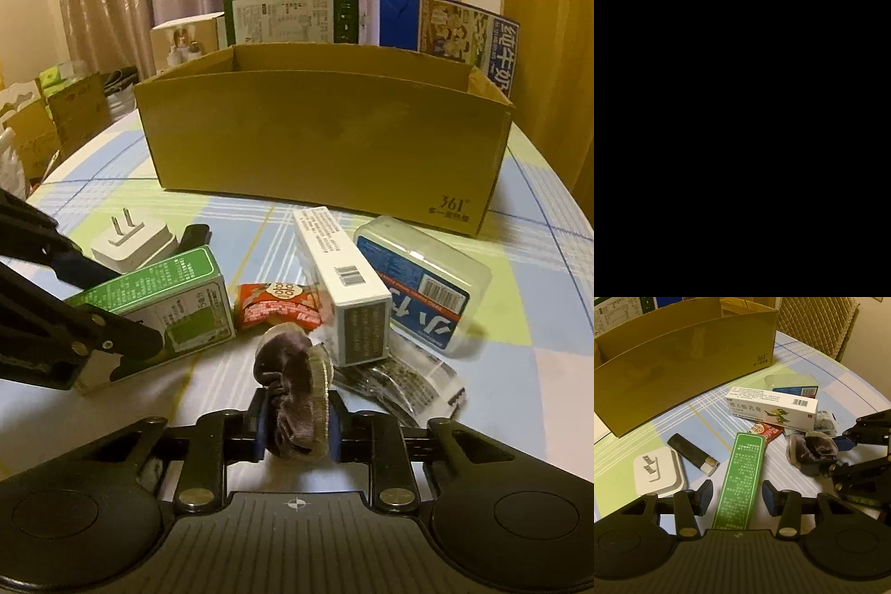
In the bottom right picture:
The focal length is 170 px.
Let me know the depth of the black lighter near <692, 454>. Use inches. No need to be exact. I'd estimate 9 inches.
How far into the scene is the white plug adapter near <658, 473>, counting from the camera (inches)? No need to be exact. Its depth is about 7 inches.
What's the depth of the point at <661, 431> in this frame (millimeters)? Roughly 247 millimeters.
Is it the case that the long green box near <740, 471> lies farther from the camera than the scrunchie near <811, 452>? no
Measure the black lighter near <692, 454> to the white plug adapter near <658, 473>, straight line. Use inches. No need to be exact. Around 2 inches, point to point.
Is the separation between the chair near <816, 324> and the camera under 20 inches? no
